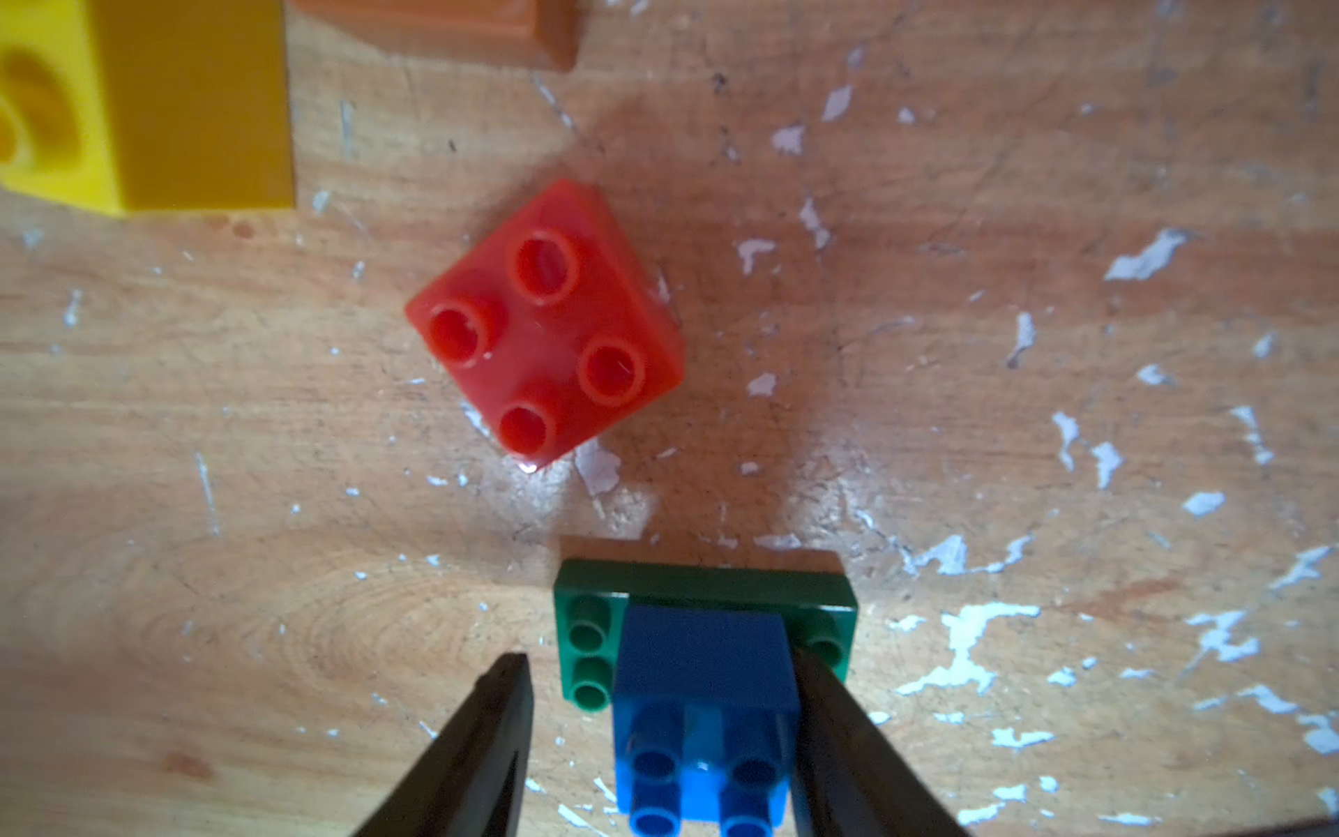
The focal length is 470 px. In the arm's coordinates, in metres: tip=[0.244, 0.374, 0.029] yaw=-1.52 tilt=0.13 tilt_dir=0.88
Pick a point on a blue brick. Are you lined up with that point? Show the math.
Blue brick: at (699, 667)
Going straight down, the gripper lands at: (657, 675)
Gap right in the image ≈ 0.009 m
Gap up in the image ≈ 0.012 m
Image right, in the arm's axes = (cos(yaw), sin(yaw)) = (cos(-1.52), sin(-1.52)) = (0.051, -0.999)
Image up, in the arm's axes = (-sin(yaw), cos(yaw)) = (0.999, 0.051)
Move = gap right · image right + gap up · image up = 0.009 · (0.051, -0.999) + 0.012 · (0.999, 0.051) = (0.012, -0.008) m
Target = tip + move = (0.244, 0.374) + (0.012, -0.008) = (0.256, 0.366) m
Distance to move = √(0.012² + (-0.008)²) = 0.014 m
Lined up (within 0.02 m)? 0.014 < 0.02, so yes
